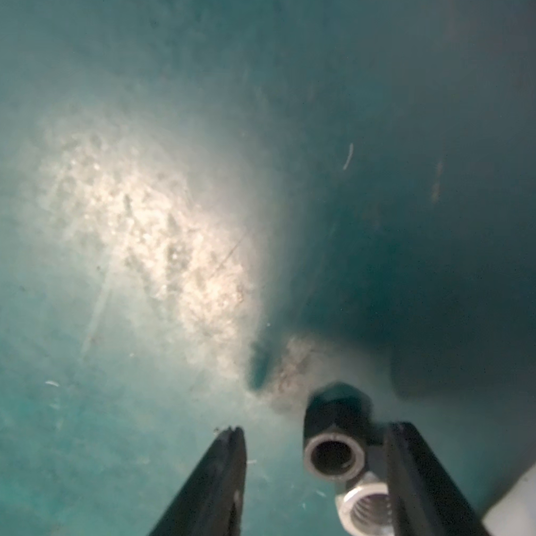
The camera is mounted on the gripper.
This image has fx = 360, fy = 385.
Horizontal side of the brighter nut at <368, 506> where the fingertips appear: left
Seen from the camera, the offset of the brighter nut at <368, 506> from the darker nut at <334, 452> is 1.0 cm right, 1.7 cm down and 0.3 cm forward.
